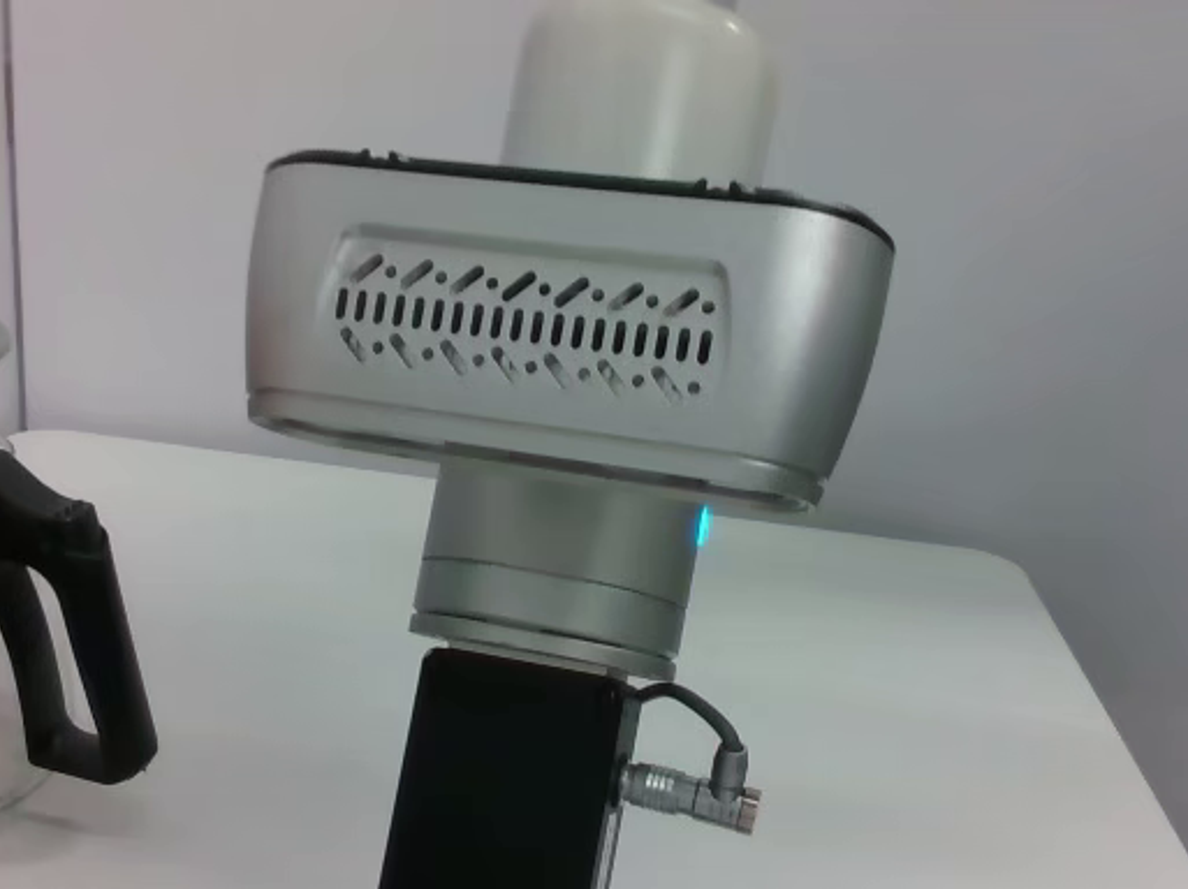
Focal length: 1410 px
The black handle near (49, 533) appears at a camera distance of 42.1 centimetres.
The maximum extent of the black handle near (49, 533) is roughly 10.4 centimetres.
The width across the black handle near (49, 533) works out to 4.0 centimetres.
